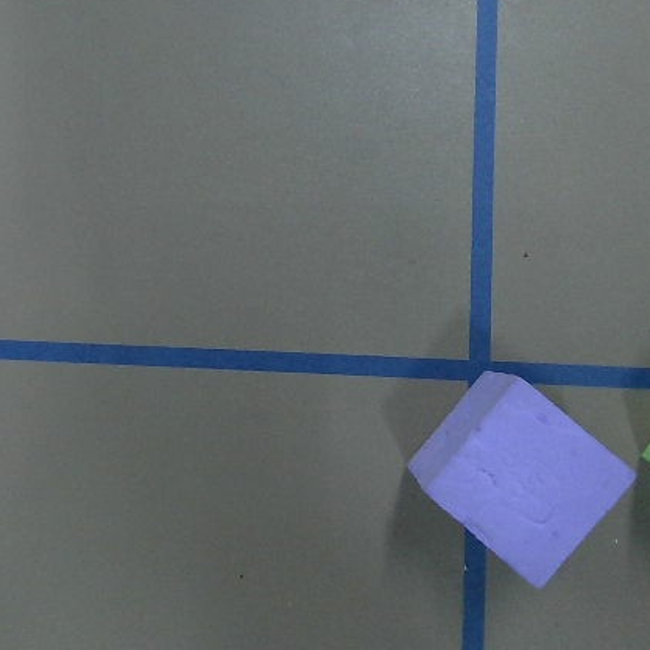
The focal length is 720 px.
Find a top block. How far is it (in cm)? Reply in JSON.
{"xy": [507, 463], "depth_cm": 28.7}
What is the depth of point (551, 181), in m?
0.35
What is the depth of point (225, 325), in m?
0.36
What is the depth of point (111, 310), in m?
0.37
